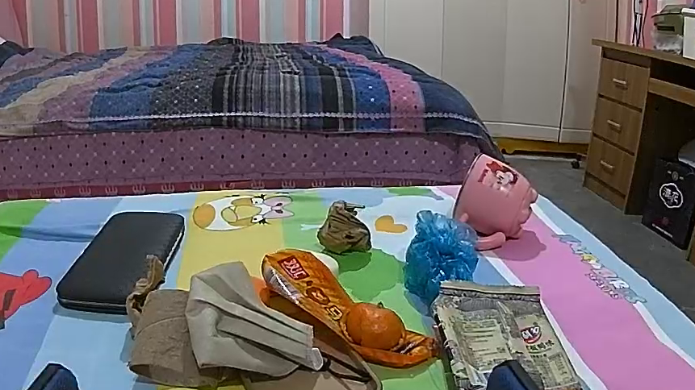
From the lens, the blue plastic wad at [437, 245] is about 39.2 centimeters away.
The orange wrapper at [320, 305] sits 35.3 centimeters from the camera.
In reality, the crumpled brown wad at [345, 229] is 4.4 centimeters wide.
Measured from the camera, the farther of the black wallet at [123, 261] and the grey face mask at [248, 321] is the black wallet.
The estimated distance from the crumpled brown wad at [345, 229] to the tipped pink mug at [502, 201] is 16.5 centimeters.
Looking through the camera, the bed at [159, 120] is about 118.8 centimeters away.
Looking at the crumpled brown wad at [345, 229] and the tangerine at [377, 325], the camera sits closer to the tangerine.
